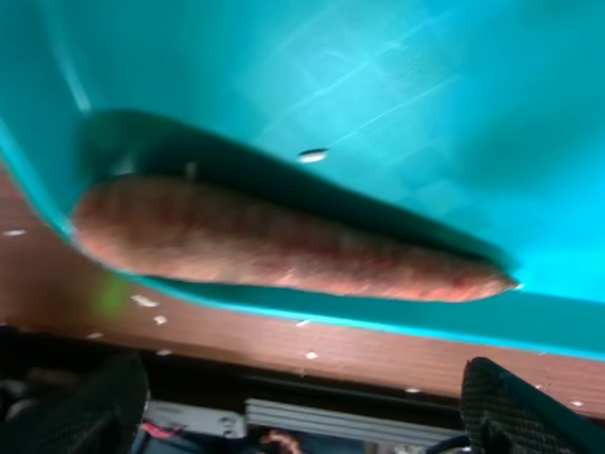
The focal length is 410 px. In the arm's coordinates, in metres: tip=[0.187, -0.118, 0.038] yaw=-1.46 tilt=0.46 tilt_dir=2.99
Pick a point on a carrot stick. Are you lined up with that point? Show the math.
Carrot stick: at (277, 246)
Where the gripper would land: (315, 277)
Error right in the image: about -0.011 m
Error up in the image: about 0.009 m
Image right, in the arm's axes = (cos(yaw), sin(yaw)) = (cos(-1.46), sin(-1.46)) = (0.111, -0.994)
Image up, in the arm's axes = (-sin(yaw), cos(yaw)) = (0.994, 0.111)
Move = error right * image right + error up * image up = -0.011 * (0.111, -0.994) + 0.009 * (0.994, 0.111) = (0.008, 0.012) m
New position = tip + move = (0.187, -0.118) + (0.008, 0.012) = (0.195, -0.106) m
Length of the move = sqrt(0.008^2 + 0.012^2) = 0.014 m
Lined up (within 0.02 m)? 0.014 < 0.02, so yes
